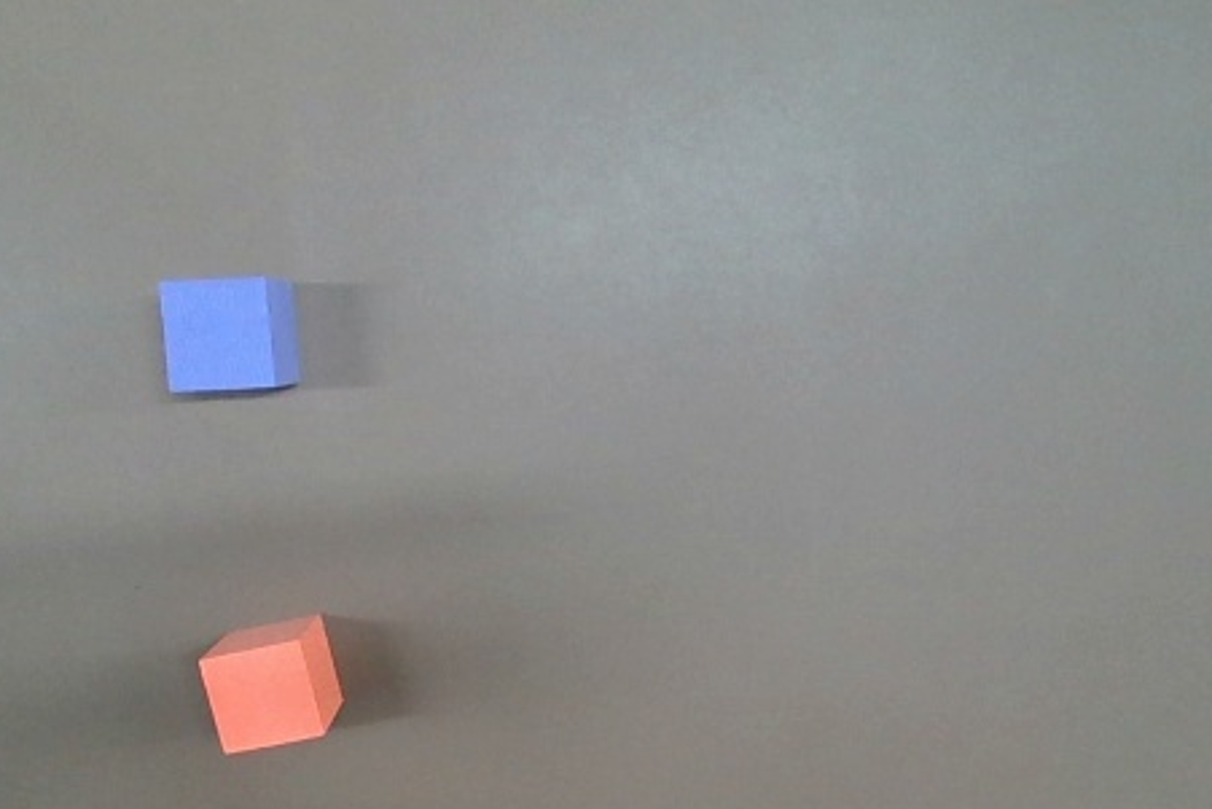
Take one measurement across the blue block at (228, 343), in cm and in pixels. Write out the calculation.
Real size: about 5.8 cm
Opposite edges: (226, 281), (231, 388)
Size in the image = sqrt((231 - 226)^2 + (388 - 281)^2) = 107 px
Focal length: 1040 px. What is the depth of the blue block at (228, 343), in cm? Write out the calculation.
Depth = focal length * real size / size in the image = 1040 * 5.8 / 107 = 56.4 cm
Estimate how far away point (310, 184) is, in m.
0.611
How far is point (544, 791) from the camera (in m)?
0.690
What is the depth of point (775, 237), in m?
0.614
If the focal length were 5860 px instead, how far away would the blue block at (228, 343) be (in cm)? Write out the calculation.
Depth = focal length * real size / size in the image = 5860 * 5.8 / 107 = 317.6 cm
